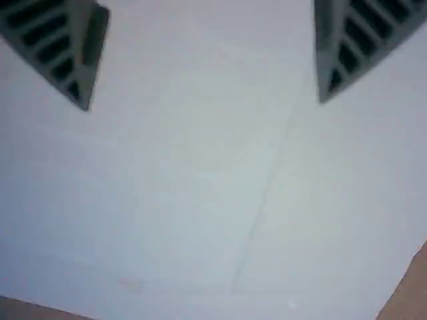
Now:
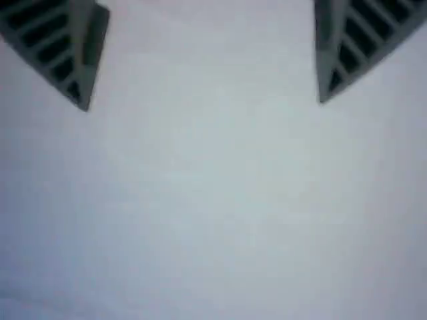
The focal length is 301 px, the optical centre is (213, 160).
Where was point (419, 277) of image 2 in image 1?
out of view
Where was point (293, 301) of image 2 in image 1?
out of view
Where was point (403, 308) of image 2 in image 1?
out of view
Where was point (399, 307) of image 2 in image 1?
out of view
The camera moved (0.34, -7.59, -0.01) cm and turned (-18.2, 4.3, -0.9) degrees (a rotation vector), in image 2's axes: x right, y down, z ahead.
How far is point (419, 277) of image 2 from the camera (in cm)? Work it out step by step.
Match in image 1: out of view, so can't triangulate
Estimated depth ≈ 29.2 cm
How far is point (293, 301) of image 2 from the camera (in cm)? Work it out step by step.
Match in image 1: out of view, so can't triangulate
Estimated depth ≈ 28.1 cm
